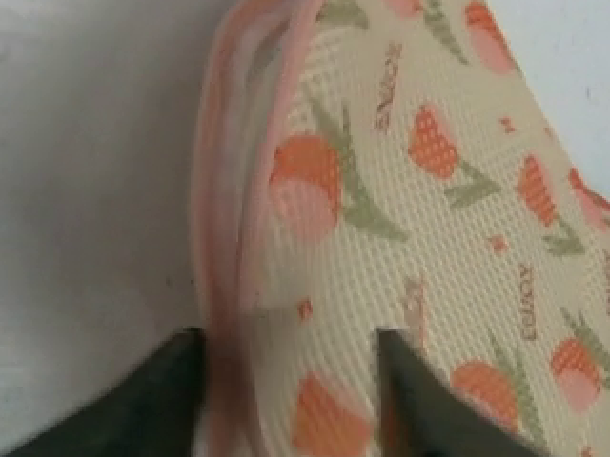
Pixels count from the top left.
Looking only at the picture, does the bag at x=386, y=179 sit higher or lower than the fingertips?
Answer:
The bag at x=386, y=179 is higher in the picture.
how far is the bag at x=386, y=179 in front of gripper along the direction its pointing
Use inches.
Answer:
Estimated 2.0 inches.
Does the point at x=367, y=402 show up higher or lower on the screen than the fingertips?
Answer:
In the picture, the point at x=367, y=402 appears lower than the fingertips.
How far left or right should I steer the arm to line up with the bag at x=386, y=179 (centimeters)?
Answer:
My estimate is 2.0 centimeters to the right.
